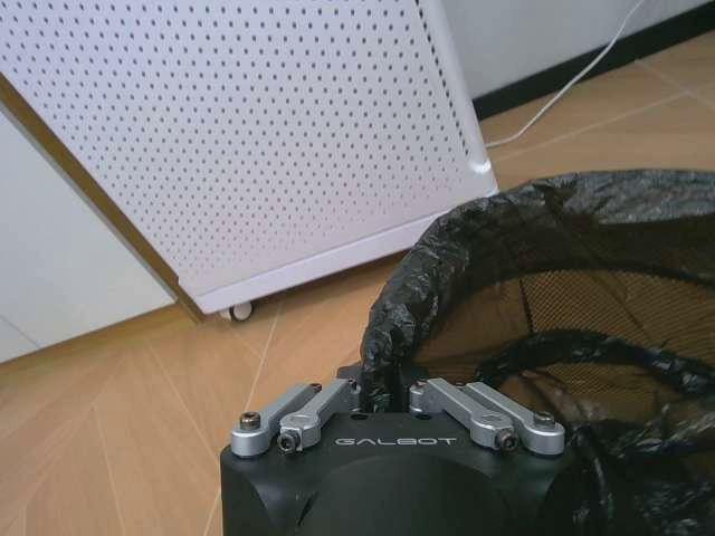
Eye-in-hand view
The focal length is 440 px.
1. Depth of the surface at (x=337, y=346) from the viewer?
About 668 millimetres.
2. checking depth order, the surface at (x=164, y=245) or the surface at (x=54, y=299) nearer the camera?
The surface at (x=164, y=245).
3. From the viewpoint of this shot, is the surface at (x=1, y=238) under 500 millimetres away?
Nope.
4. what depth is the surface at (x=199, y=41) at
About 538 millimetres.
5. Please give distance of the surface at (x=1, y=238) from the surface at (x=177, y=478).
About 578 millimetres.
